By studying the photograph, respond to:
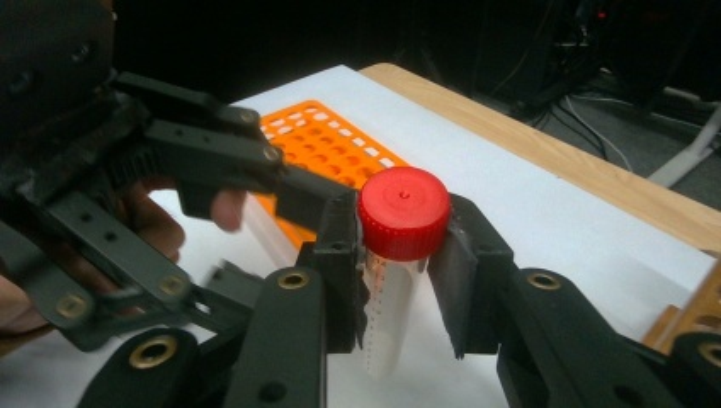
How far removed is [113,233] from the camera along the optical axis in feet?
0.358

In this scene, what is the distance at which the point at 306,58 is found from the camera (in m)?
1.277

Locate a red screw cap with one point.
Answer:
(403, 209)

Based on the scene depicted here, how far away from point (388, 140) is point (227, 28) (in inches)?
30.45

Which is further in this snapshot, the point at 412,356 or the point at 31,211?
the point at 412,356

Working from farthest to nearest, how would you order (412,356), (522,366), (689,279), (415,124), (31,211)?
(415,124), (689,279), (412,356), (31,211), (522,366)

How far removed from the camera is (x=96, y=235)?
10.7cm

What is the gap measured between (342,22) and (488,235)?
1.460 meters

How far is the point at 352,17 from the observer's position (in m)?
1.400

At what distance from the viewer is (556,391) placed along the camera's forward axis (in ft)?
0.158

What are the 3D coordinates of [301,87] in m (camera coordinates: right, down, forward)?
(-0.090, -0.181, 0.575)

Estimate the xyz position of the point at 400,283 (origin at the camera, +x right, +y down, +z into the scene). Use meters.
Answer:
(0.010, 0.020, 0.093)

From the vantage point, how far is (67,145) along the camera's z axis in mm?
123

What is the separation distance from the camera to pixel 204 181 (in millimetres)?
150

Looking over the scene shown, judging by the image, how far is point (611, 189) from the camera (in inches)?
16.06

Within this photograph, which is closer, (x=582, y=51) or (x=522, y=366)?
(x=522, y=366)

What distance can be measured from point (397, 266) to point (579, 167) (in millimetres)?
437

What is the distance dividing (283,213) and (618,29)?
6.884 ft
